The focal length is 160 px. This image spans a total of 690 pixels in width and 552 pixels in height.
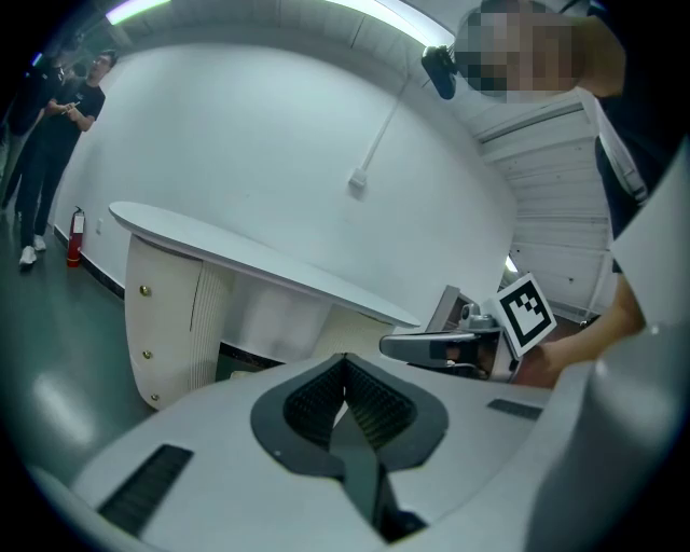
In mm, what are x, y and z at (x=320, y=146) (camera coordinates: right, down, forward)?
(-139, -737, 781)

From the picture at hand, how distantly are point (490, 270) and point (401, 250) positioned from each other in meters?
1.19

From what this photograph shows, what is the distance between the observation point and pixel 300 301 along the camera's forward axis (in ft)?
3.01

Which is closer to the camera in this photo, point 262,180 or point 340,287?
point 340,287

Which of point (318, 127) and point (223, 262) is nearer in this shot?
point (223, 262)

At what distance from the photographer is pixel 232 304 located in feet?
2.67

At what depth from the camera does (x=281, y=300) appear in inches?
34.90

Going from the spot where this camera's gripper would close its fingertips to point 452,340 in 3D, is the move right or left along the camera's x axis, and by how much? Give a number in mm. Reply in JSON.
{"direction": "right", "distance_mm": 100}

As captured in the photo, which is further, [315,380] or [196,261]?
[196,261]

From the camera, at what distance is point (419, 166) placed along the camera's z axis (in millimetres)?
956

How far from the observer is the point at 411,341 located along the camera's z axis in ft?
0.54

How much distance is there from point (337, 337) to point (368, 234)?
0.62m

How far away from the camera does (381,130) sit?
84.4 centimetres

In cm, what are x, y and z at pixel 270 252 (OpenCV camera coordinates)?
(-32.1, -9.5, 65.7)

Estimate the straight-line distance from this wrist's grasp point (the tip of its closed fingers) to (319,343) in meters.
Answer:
0.62

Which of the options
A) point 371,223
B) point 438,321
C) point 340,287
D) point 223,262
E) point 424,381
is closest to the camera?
point 424,381

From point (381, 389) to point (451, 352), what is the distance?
11.3 centimetres

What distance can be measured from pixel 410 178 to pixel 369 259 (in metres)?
0.62

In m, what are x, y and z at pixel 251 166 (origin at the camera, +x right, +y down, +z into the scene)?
(-0.501, -0.584, 0.708)

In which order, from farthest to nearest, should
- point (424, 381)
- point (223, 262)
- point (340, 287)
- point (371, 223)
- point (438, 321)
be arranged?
point (438, 321), point (371, 223), point (340, 287), point (223, 262), point (424, 381)

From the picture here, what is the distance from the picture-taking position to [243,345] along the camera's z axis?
0.87 m

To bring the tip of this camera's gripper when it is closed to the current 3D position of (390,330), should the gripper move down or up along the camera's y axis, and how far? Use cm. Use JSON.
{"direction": "down", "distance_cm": 15.1}

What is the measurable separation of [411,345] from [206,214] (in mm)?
1048

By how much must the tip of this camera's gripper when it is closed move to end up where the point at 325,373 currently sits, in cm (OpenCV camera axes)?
(-1.9, 0.3, -2.5)

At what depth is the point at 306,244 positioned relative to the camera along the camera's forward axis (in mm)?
861

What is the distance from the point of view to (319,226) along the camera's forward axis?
2.835ft

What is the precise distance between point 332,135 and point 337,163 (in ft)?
0.62
